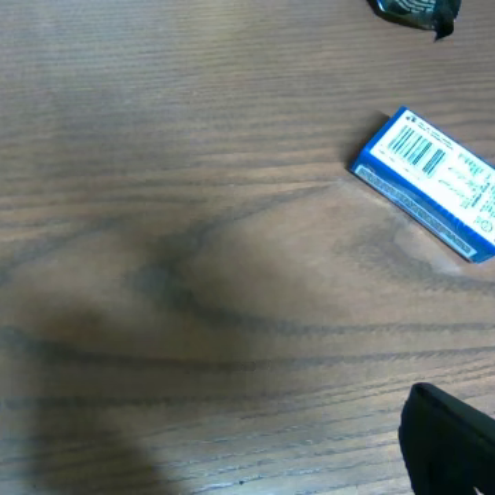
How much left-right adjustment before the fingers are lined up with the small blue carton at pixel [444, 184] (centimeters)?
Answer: right by 11.7
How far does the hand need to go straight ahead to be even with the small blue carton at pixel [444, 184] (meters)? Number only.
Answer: 0.127
